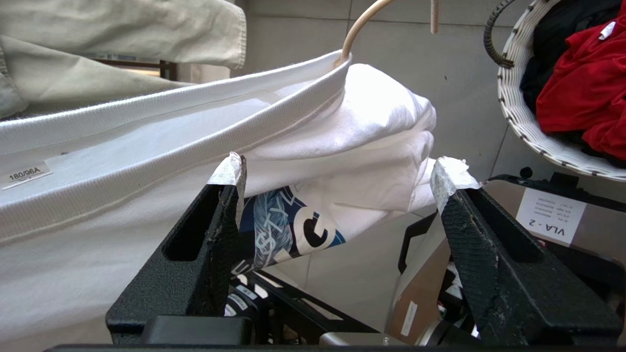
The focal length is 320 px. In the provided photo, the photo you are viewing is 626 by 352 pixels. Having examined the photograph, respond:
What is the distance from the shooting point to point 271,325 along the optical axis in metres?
0.485

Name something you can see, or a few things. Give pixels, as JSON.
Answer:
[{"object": "cream-white hanger", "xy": [357, 27]}]
